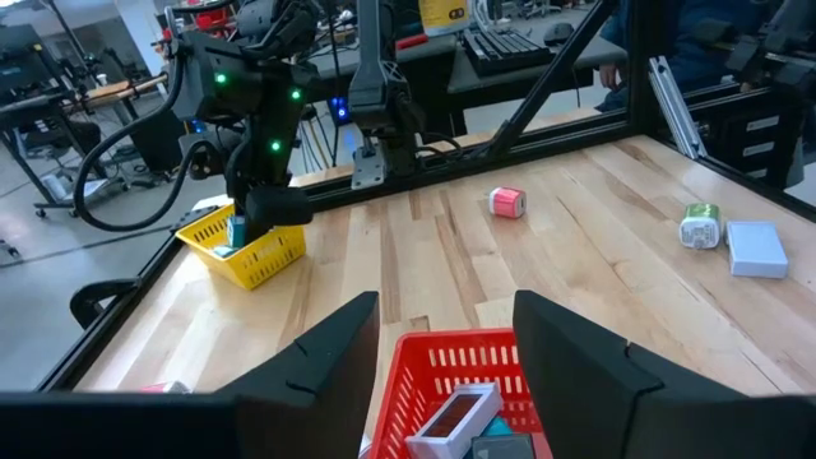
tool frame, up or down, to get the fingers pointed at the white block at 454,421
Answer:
down
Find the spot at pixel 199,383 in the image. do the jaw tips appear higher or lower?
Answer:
higher
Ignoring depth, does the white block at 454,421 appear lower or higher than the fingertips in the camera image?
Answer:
lower
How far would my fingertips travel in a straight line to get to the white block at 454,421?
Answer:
17.0 centimeters
